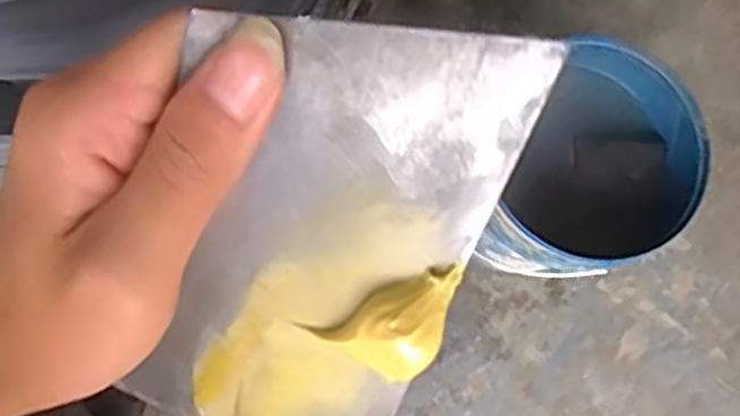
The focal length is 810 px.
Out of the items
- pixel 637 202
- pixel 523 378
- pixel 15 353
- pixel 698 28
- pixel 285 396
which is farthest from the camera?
pixel 698 28

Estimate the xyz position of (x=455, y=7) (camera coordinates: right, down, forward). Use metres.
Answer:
(0.154, -0.369, 1.517)

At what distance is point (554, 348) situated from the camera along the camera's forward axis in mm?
1453

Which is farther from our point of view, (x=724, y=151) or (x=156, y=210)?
(x=724, y=151)

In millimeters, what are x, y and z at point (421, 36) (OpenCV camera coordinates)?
(10, -34, 165)

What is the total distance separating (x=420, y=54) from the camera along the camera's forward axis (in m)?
0.166

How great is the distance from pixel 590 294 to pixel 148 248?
1.374 metres

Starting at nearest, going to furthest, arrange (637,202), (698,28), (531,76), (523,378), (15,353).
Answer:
(531,76)
(15,353)
(637,202)
(523,378)
(698,28)

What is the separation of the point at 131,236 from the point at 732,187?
1.542 meters

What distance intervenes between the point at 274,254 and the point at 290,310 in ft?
0.052

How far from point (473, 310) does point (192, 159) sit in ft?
4.283

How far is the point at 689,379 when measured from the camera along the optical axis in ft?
4.815

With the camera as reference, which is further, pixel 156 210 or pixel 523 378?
pixel 523 378

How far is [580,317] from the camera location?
146.2 centimetres

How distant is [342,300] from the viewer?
7.72 inches

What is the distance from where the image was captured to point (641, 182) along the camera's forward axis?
1162 millimetres

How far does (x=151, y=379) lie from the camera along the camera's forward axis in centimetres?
22.0

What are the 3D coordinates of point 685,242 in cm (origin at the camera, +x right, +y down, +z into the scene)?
(56.2, 6.3, 153.7)

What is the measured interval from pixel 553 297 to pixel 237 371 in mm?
1298

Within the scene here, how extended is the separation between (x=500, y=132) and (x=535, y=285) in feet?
4.319

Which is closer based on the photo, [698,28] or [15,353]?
[15,353]

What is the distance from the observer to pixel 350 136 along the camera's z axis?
0.582 ft

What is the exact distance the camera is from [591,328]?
4.799 feet
